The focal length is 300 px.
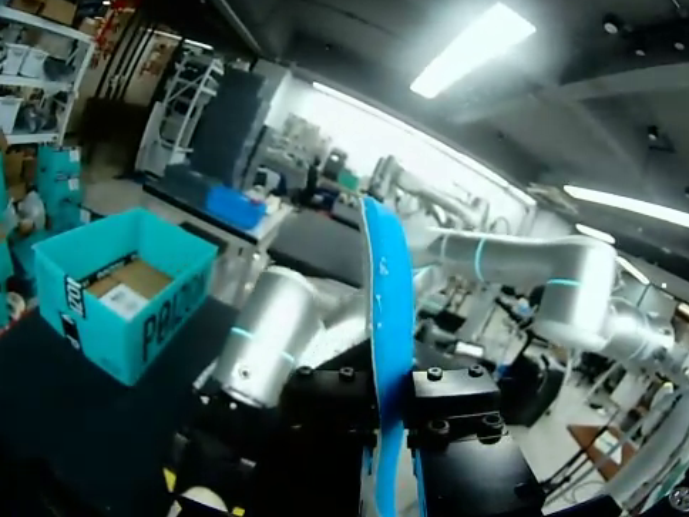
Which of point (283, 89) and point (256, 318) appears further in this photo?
point (283, 89)

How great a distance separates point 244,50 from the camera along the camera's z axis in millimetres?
4026

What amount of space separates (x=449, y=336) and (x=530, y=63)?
2763mm

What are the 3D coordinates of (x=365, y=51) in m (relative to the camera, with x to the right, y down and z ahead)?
(0.200, -2.991, 3.646)

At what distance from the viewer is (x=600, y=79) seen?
1.42m

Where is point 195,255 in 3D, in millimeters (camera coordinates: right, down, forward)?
(-418, -1, 771)

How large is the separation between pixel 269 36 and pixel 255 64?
902 mm

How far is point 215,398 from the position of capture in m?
0.34

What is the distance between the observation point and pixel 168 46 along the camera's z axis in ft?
10.11

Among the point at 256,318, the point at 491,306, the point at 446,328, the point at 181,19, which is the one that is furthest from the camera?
the point at 181,19

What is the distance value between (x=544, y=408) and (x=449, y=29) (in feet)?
11.77

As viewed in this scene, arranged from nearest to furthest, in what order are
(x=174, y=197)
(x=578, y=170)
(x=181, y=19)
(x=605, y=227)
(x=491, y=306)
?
(x=174, y=197) < (x=491, y=306) < (x=181, y=19) < (x=578, y=170) < (x=605, y=227)

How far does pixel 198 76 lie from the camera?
3.49m

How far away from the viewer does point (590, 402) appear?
2.48 m

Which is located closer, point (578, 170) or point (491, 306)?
point (491, 306)

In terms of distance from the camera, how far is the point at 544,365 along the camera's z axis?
1724mm

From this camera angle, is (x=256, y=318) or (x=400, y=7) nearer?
(x=256, y=318)

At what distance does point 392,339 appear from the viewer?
0.09 metres

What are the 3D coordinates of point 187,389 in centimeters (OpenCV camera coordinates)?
(-31.4, 25.6, 49.1)

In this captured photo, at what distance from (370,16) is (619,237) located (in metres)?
6.08

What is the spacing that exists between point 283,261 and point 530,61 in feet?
9.57

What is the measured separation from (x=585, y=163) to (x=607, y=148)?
0.85m

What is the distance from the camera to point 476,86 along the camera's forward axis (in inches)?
125.47
